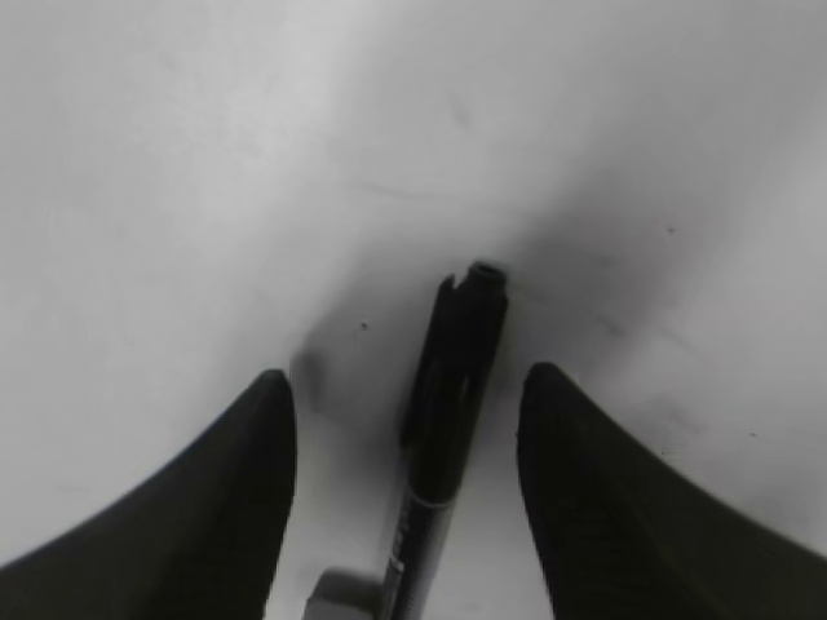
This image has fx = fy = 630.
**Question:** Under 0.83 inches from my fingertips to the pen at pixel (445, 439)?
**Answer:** Yes.

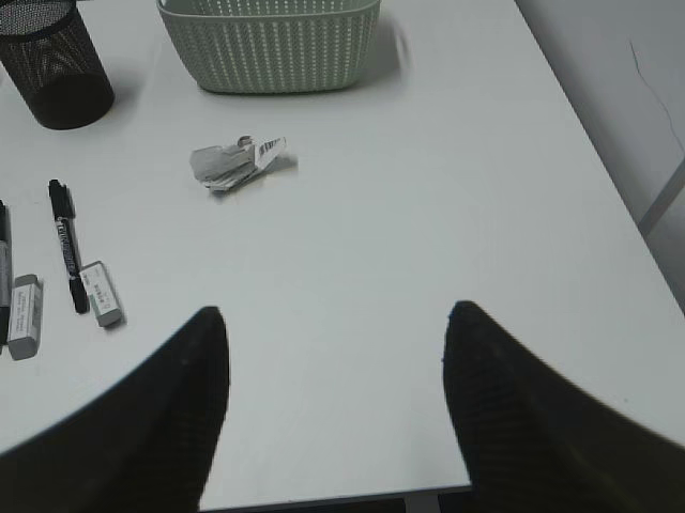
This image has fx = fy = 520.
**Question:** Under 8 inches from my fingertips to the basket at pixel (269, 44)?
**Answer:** No.

